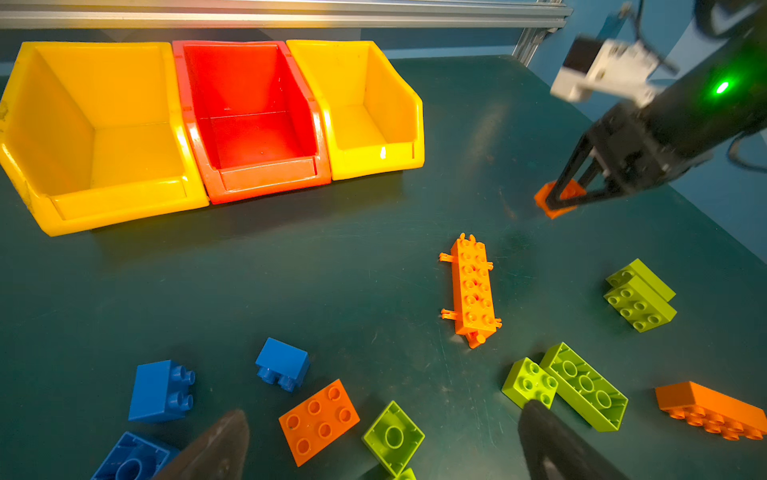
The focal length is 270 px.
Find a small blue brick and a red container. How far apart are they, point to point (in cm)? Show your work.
Small blue brick: at (283, 362), depth ~ 19.0 cm
Red container: at (249, 105), depth ~ 35.1 cm
Offset across the image ~ 27.6 cm
Depth offset = 35.1 - 19.0 = 16.1 cm
Straight-line distance = sqrt(offset across the image**2 + depth offset**2) = sqrt(27.6**2 + 16.1**2) = 32.0 cm
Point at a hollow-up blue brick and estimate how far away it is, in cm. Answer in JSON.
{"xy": [140, 455], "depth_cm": 16.3}
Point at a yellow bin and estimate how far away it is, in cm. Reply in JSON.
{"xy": [97, 159], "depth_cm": 28.5}
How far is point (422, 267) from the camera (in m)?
0.288
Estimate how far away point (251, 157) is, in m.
0.322
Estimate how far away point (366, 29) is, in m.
0.470
